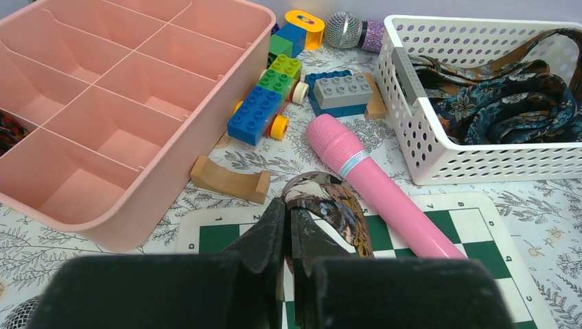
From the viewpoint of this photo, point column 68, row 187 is 28.9 cm away.
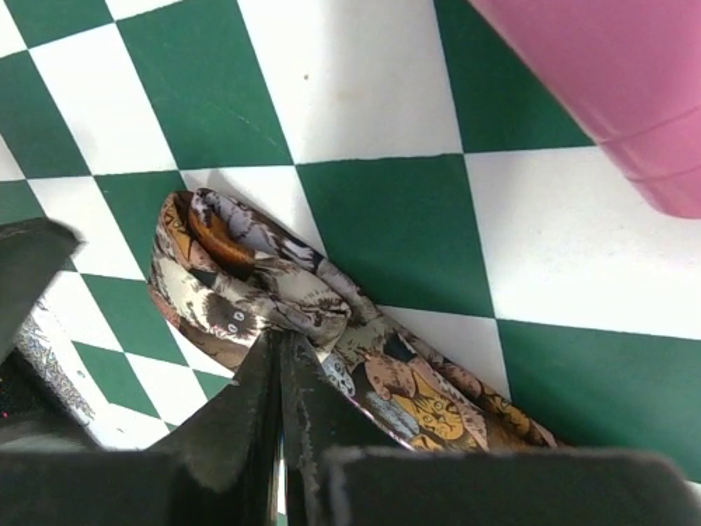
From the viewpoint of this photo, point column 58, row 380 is 28.0 cm away.
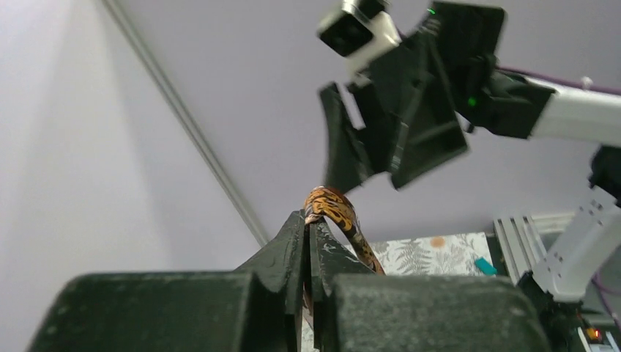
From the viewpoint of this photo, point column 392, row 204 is 91.6 cm away.
